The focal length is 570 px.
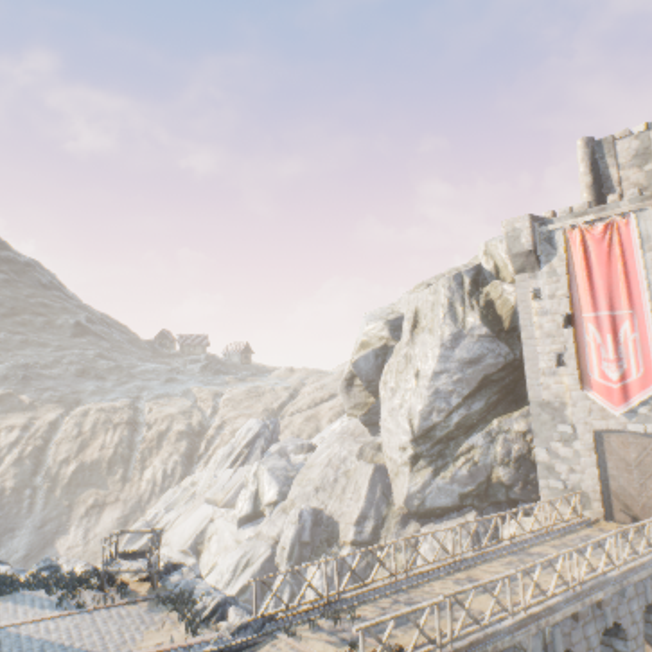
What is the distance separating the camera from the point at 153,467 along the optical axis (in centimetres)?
6027

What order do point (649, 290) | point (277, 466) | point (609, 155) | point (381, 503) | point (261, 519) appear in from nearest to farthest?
point (649, 290)
point (609, 155)
point (381, 503)
point (261, 519)
point (277, 466)

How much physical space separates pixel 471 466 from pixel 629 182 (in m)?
17.8

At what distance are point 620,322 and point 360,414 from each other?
23307 mm

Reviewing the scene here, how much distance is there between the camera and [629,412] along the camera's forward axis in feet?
89.1

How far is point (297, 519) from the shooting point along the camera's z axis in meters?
39.2

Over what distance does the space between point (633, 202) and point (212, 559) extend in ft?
117

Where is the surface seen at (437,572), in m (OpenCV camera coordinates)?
(3.67, 8.22, 20.97)

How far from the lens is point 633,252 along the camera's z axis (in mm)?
26827

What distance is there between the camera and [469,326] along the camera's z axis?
34.3 metres

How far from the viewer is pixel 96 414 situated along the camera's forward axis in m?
69.9

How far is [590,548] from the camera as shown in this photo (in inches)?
786

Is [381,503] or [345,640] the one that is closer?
[345,640]

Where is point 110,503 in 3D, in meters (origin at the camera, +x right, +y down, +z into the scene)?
(-20.77, 16.70, 55.58)

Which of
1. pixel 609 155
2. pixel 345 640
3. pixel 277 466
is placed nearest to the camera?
pixel 345 640

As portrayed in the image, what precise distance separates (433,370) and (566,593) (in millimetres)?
17011

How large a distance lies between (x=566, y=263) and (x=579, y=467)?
31.8ft

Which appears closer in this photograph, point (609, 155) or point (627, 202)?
point (627, 202)

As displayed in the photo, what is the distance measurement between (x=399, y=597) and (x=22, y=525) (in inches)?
1771

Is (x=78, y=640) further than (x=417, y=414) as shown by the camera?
No

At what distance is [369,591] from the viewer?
19258 mm

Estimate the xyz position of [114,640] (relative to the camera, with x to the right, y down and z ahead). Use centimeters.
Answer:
(-574, 831, 1600)

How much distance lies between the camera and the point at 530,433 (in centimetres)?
3226
